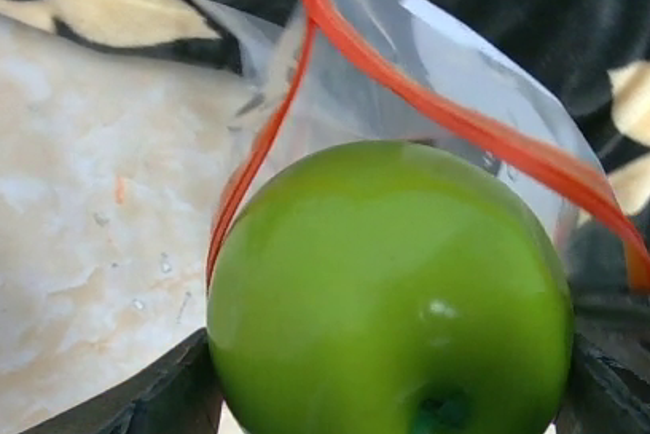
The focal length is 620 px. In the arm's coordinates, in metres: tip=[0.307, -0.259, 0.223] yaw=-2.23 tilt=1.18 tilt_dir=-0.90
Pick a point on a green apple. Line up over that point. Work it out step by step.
Green apple: at (391, 323)
Where the gripper would land: (391, 347)
Gap right in the picture ≈ -0.024 m
Gap up in the picture ≈ -0.002 m
Picture right, in the arm's axes = (cos(yaw), sin(yaw)) = (cos(-2.23), sin(-2.23)) = (-0.612, -0.790)
Picture up, in the arm's axes = (-sin(yaw), cos(yaw)) = (0.790, -0.612)
Move = gap right · picture right + gap up · picture up = -0.024 · (-0.612, -0.790) + (-0.002) · (0.790, -0.612) = (0.013, 0.020) m
New position = tip + move = (0.307, -0.259) + (0.013, 0.020) = (0.320, -0.239) m
Length of the move = √(0.013² + 0.020²) = 0.024 m
Lined up to begin with (within 0.02 m)? 0.024 ≥ 0.02, so no
